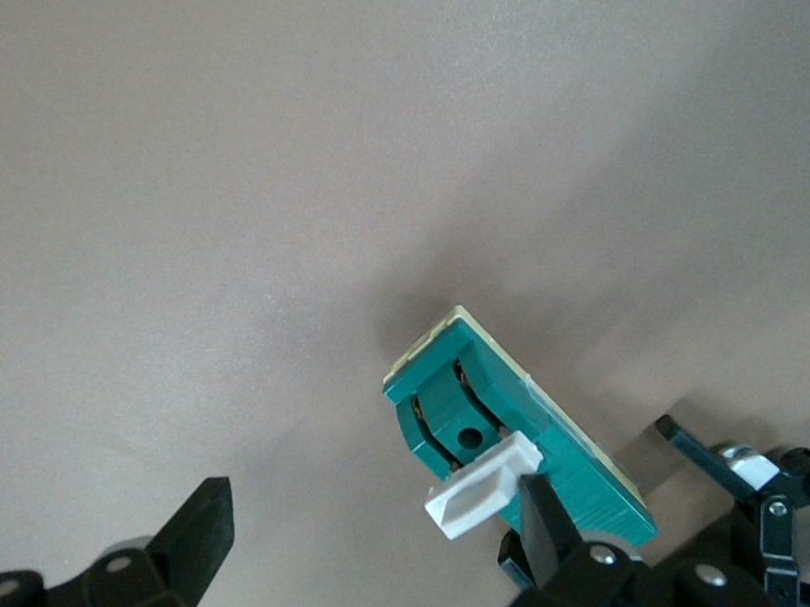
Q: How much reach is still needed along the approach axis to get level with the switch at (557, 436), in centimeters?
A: around 2.2 cm
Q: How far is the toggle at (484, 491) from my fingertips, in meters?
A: around 0.036 m
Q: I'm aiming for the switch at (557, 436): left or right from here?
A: right
